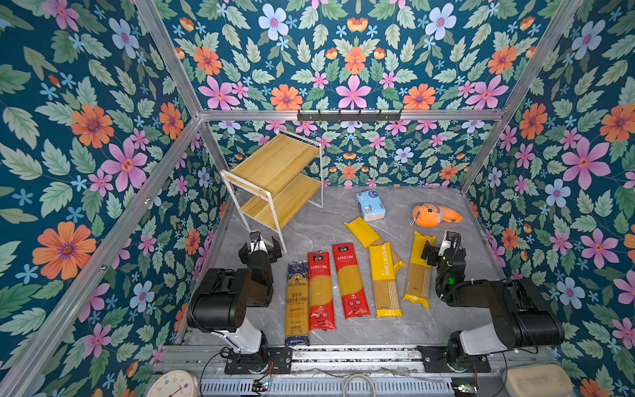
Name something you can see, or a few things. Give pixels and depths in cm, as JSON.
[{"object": "yellow Pastatime spaghetti pack", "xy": [382, 255], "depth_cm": 94.6}, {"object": "blue gold spaghetti pack", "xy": [298, 310], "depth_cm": 83.5}, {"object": "orange plush fish toy", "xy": [426, 214], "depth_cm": 101.5}, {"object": "yellow spaghetti pack", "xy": [368, 237], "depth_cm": 102.7}, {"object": "yellow spaghetti pack", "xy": [418, 285], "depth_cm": 88.9}, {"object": "aluminium base rail", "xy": [209, 368], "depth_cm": 75.0}]
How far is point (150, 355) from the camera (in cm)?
74.7
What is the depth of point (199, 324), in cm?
46.2
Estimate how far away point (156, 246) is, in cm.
77.7
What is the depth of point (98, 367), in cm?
58.1
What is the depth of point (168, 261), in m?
0.826
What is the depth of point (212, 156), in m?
1.086
